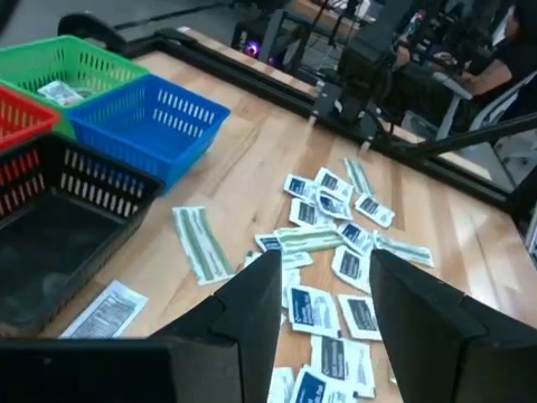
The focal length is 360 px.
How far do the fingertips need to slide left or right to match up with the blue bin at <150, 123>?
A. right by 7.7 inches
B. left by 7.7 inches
B. left by 7.7 inches
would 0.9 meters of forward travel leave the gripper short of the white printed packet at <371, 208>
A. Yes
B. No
B. No
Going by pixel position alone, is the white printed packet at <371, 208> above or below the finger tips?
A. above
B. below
A. above
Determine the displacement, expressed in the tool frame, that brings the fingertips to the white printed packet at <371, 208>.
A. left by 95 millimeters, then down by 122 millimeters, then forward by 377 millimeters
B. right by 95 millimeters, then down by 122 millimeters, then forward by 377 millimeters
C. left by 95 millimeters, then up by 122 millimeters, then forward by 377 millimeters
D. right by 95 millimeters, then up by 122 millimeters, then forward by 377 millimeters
B. right by 95 millimeters, then down by 122 millimeters, then forward by 377 millimeters
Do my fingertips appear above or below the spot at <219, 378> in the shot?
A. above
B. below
A. above
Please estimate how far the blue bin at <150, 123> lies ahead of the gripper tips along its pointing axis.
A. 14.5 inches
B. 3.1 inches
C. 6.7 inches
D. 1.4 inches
A. 14.5 inches
